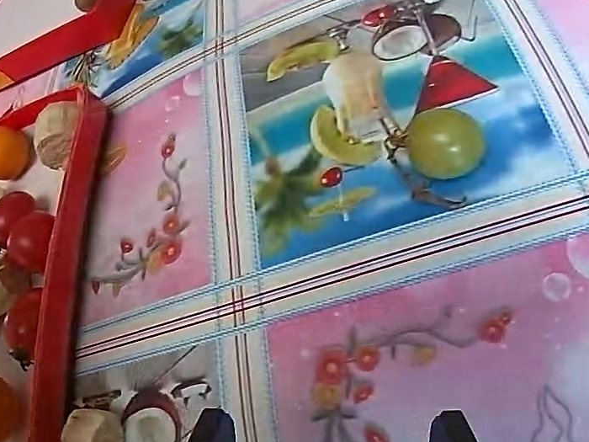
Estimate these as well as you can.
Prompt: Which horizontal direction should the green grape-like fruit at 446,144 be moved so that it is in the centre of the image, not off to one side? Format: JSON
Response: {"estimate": "left"}

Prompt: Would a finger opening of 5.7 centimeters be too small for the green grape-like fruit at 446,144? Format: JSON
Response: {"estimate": false}

